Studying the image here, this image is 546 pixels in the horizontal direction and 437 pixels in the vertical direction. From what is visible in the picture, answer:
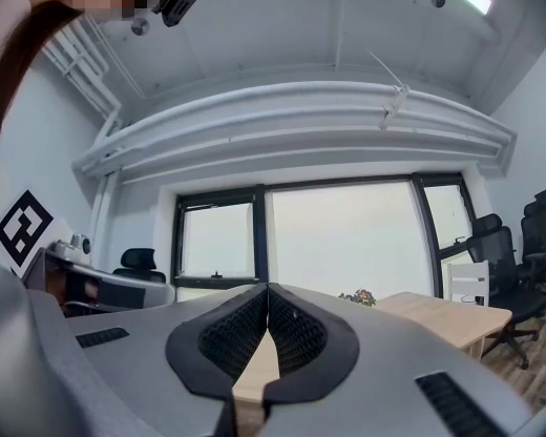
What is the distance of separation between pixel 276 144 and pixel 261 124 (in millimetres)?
315

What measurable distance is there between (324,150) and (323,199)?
1.516 feet

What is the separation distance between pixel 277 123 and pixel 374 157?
0.872m

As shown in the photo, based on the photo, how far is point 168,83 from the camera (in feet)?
4.750

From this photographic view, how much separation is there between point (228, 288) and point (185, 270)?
503 millimetres

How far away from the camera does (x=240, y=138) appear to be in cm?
113.9

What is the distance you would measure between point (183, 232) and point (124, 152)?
0.971m

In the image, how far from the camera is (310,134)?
1.181 meters

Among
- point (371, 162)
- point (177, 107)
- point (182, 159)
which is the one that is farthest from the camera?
point (182, 159)

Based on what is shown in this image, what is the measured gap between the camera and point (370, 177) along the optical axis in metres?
1.423

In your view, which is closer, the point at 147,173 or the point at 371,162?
the point at 371,162

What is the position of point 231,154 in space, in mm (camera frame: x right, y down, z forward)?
(-364, -558, 1297)

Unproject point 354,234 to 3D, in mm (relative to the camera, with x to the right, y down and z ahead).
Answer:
(750, 156, 1377)

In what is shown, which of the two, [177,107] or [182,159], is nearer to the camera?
[177,107]

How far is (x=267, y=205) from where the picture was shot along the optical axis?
1.485m

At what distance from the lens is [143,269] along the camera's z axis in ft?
3.307

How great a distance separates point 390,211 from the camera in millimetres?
1381

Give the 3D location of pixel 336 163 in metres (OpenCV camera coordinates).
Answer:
(0.517, -0.441, 1.190)

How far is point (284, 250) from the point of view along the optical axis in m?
1.421

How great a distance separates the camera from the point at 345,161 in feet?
3.896

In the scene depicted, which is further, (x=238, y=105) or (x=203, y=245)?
(x=203, y=245)

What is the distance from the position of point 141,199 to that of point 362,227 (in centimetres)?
218.5

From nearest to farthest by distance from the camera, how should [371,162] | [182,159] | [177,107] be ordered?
[177,107], [371,162], [182,159]
